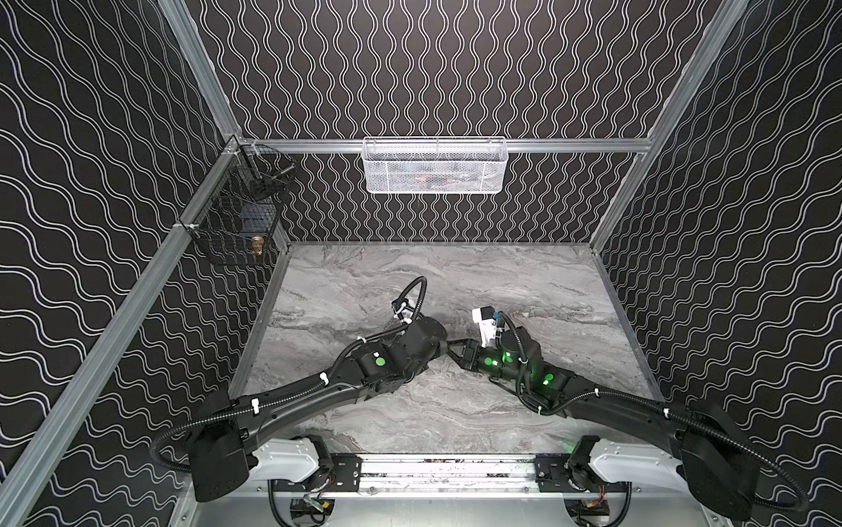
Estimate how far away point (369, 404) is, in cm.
86.4
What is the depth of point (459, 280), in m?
1.12
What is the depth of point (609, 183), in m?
1.06
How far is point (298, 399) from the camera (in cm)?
45.9
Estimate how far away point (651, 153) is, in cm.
94.5
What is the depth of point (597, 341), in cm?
97.7
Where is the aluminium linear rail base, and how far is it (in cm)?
(405, 476), 77.0 cm
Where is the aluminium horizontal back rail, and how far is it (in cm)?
(245, 146), 92.7 cm
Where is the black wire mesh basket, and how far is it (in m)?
(236, 222), 0.948 m
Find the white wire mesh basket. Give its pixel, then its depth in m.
(462, 168), 0.962 m
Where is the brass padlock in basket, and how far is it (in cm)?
(257, 241), 82.1 cm
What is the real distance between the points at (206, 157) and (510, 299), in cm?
94.7
